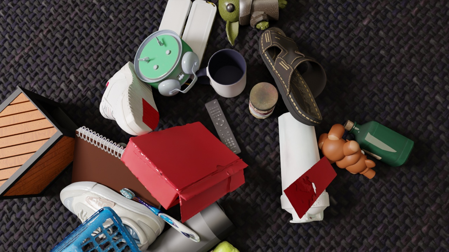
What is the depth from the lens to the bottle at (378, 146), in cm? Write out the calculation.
Edges: (345, 124), (408, 156)
Physical size across the view ~ 14.9 cm
Apparent size = sqrt((408 - 345)**2 + (156 - 124)**2) = 71 px
Focal length ~ 320 px
Distance from the camera = focal length * physical size / apparent size = 320 * 14.9 / 71 = 67.2 cm
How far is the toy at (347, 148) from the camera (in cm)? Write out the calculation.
Edges: (329, 131), (371, 178)
Physical size across the view ~ 13.1 cm
Apparent size = sqrt((371 - 329)**2 + (178 - 131)**2) = 63 px
Distance from the camera = focal length * physical size / apparent size = 320 * 13.1 / 63 = 66.5 cm
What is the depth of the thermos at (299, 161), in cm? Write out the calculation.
Edges: (289, 112), (292, 222)
Physical size across the view ~ 22.8 cm
Apparent size = sqrt((292 - 289)**2 + (222 - 112)**2) = 110 px
Distance from the camera = focal length * physical size / apparent size = 320 * 22.8 / 110 = 66.3 cm
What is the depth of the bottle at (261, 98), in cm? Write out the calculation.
Edges: (263, 82), (263, 119)
Physical size across the view ~ 7.8 cm
Apparent size = 119 - 82 = 37 px
Distance from the camera = focal length * physical size / apparent size = 320 * 7.8 / 37 = 67.5 cm
